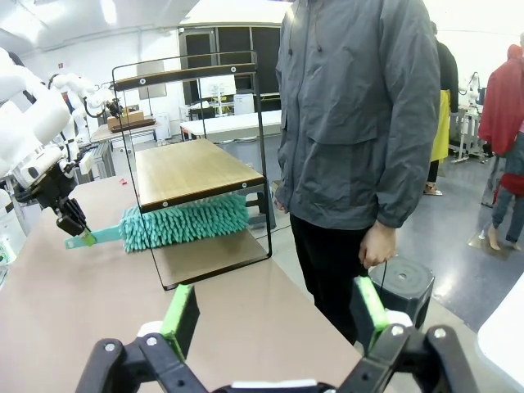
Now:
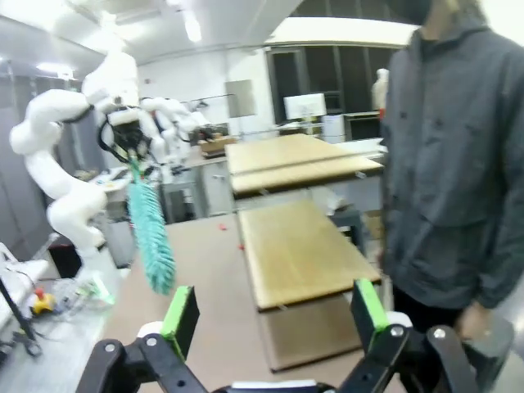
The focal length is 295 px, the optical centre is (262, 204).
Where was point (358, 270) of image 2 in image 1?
[240, 175]
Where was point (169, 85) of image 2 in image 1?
[82, 68]
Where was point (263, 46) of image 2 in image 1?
[177, 27]
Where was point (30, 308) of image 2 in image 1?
out of view
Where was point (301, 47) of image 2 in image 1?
[215, 28]
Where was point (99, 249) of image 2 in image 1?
[8, 211]
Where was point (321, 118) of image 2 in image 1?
[231, 97]
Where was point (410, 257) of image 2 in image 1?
[301, 181]
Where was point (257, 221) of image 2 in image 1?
[153, 156]
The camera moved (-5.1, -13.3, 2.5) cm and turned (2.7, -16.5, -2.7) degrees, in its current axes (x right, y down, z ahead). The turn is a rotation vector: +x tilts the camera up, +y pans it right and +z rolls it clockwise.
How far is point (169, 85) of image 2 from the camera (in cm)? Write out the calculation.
Match in image 1: (82, 68)
Lens distortion: too large to triangulate
Depth ≈ 547.9 cm
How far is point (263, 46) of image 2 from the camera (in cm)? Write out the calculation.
Match in image 1: (177, 27)
Lens distortion: too large to triangulate
Depth ≈ 562.6 cm
